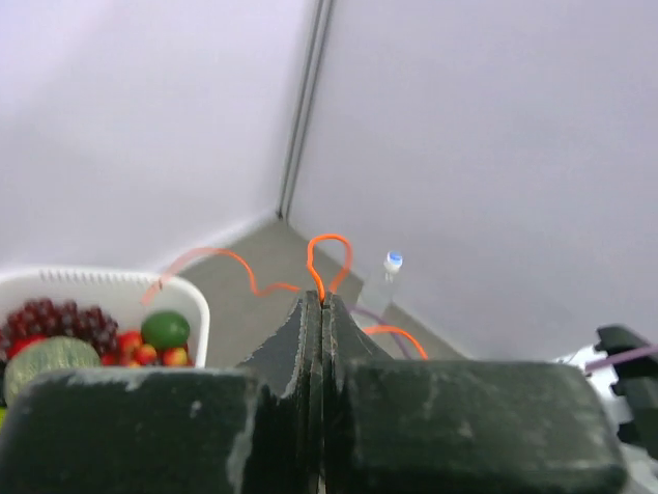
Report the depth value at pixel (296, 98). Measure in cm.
92.4 centimeters.
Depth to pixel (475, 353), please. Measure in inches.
36.6 inches.
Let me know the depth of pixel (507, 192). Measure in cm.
74.2 centimeters.
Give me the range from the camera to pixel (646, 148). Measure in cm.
58.7 centimeters.
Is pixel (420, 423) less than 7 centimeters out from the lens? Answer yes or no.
Yes.
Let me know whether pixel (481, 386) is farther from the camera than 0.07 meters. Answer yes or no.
No.
